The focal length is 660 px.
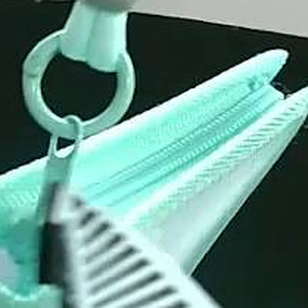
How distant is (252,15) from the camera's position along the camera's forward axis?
0.62 meters

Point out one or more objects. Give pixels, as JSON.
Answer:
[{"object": "ring", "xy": [33, 80]}]

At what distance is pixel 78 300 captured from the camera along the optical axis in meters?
0.10

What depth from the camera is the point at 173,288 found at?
0.10m

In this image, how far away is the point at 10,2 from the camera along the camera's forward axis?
585 millimetres

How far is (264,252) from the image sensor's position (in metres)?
0.40

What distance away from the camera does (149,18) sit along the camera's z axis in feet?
2.04

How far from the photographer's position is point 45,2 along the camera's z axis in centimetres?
59.1

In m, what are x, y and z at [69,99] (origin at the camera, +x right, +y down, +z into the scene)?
(-0.063, -0.041, 0.500)

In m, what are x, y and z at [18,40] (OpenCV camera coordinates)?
(-0.110, -0.093, 0.535)

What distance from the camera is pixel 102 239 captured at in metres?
0.12
